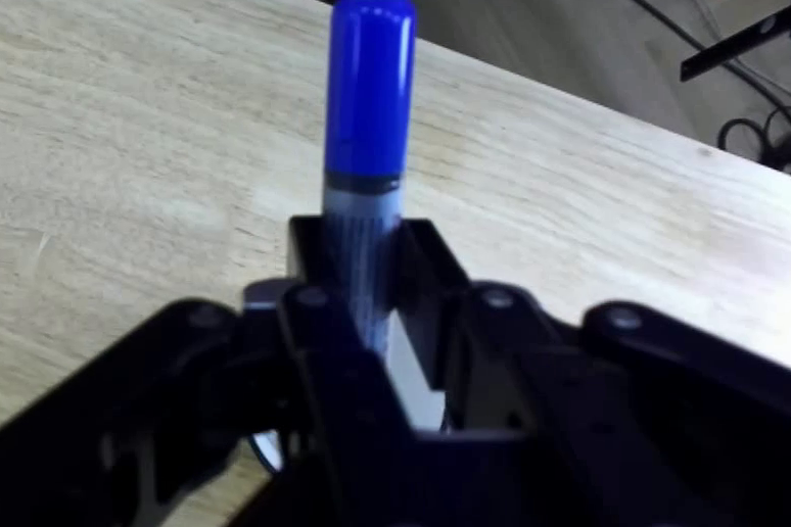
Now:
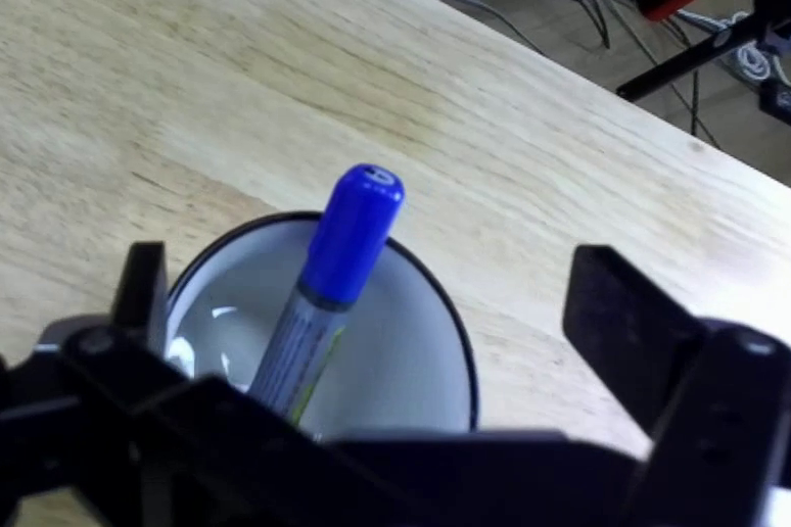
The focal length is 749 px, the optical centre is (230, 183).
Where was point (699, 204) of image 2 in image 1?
[702, 203]
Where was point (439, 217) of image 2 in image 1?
[466, 236]
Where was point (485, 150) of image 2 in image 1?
[506, 179]
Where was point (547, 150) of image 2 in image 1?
[561, 172]
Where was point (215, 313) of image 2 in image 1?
hidden
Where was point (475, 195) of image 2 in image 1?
[497, 216]
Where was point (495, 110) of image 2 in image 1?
[516, 145]
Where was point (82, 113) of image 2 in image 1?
[198, 189]
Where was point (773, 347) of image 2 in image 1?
on the gripper
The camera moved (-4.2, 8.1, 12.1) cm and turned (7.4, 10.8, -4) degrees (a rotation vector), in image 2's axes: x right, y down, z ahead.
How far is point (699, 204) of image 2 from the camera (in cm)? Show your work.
Match in image 1: (702, 203)
Lens distortion: small
With the camera's turn undone = (702, 203) rotated by (-7.4, -10.8, 4) degrees = (523, 320)
Shift in x = 523 - 699 = -176 px
Pixels from centre = 523 - 230 = 293 px
Depth = (focal length * move right - pixels from centre * move ahead) / shift = (749 * (-4.2) - 293 * 12.1) / (-176) = (-3145.8 - 3545.3) / (-176) = -6691.1 / (-176) = 38.0 cm
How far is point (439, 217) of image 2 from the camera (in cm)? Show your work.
Match in image 1: (466, 236)
Lens distortion: small
With the camera's turn undone = (466, 236) rotated by (-7.4, -10.8, 4) degrees = (313, 342)
Shift in x = 313 - 439 = -126 px
Pixels from centre = 313 - 230 = 83 px
Depth = (focal length * move right - pixels from centre * move ahead) / shift = (749 * (-4.2) - 83 * 12.1) / (-126) = (-3145.8 - 1004.3) / (-126) = -4150.1 / (-126) = 32.9 cm
